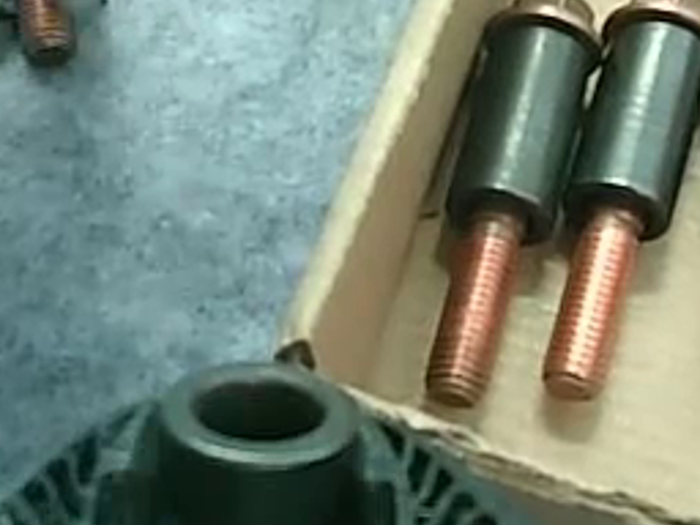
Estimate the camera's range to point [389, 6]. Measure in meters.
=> ~0.232 m.
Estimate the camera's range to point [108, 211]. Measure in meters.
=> ~0.210 m.
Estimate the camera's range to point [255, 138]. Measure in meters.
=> ~0.218 m.
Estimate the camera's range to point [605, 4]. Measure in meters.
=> ~0.231 m.
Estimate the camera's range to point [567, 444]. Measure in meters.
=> ~0.193 m.
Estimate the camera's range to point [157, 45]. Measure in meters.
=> ~0.227 m.
